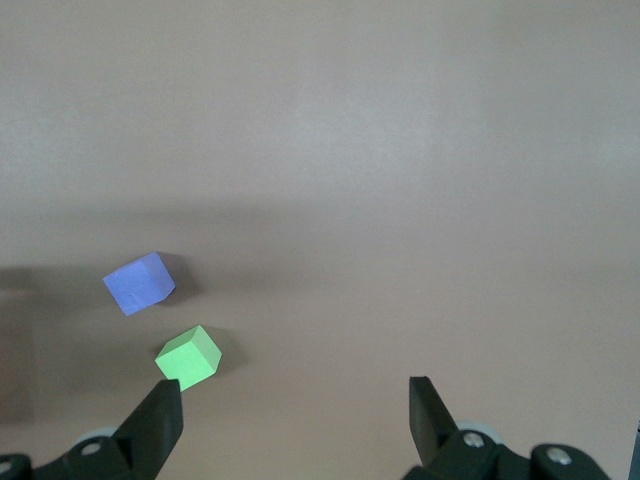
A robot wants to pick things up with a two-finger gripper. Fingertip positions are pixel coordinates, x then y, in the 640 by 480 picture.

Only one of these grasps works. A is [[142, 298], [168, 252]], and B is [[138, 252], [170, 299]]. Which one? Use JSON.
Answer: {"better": "B", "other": "finger_hits_object"}

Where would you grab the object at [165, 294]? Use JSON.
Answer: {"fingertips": [[124, 258], [159, 305]]}

